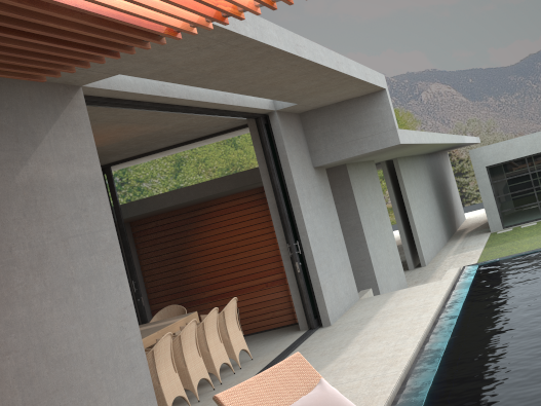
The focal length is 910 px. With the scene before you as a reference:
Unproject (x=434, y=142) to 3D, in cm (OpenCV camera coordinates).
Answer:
(361, -133, 1975)

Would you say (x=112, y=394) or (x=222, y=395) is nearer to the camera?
(x=222, y=395)

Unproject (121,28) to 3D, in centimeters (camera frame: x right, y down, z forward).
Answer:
(-87, -102, 529)

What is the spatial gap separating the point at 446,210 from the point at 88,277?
26.6 m

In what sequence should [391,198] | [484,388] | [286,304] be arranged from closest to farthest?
[484,388], [286,304], [391,198]

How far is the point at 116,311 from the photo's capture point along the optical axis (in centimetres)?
740

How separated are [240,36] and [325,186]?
327 inches

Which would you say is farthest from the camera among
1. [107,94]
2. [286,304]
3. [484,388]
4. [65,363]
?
[286,304]

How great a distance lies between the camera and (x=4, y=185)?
6308mm

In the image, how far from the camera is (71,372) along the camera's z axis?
6.58 meters

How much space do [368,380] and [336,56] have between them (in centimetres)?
401

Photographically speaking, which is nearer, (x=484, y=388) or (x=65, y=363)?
(x=65, y=363)

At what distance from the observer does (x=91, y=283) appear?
23.4 ft

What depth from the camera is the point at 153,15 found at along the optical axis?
5.19 meters

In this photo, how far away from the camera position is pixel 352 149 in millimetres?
14687

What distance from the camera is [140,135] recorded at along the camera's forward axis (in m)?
12.3

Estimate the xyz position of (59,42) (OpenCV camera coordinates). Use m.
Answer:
(-1.22, -0.93, 5.25)

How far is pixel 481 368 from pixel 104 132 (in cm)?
534

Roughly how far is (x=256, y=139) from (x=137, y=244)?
634cm

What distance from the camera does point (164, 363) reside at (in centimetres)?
978

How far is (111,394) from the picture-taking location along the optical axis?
23.1 ft

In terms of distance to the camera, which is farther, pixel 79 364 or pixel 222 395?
pixel 79 364

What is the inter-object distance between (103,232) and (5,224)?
134 centimetres
